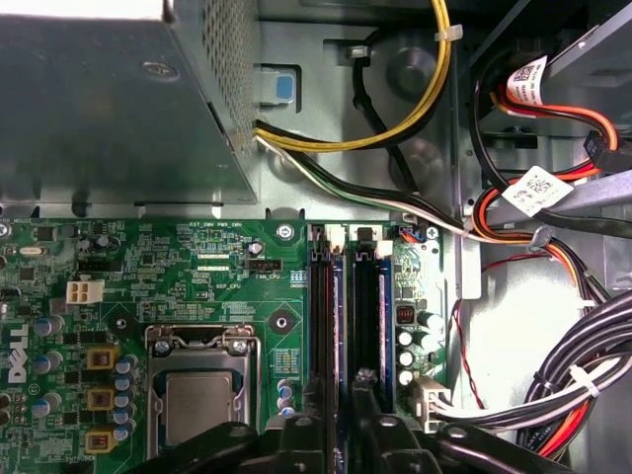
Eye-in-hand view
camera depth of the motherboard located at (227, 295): 18.8cm
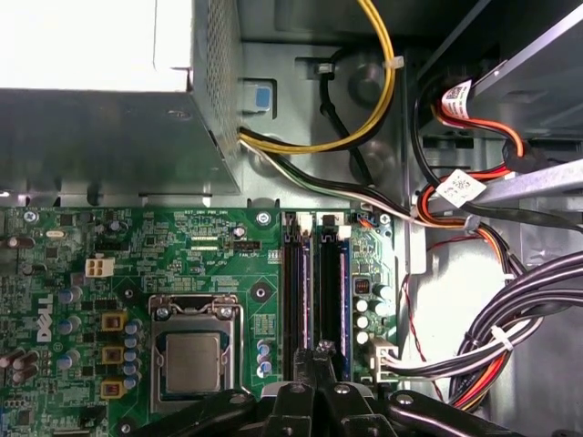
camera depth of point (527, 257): 17.8cm
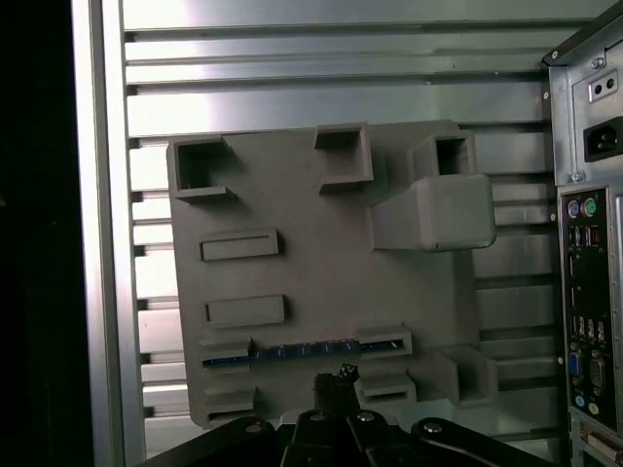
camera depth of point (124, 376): 28.1cm
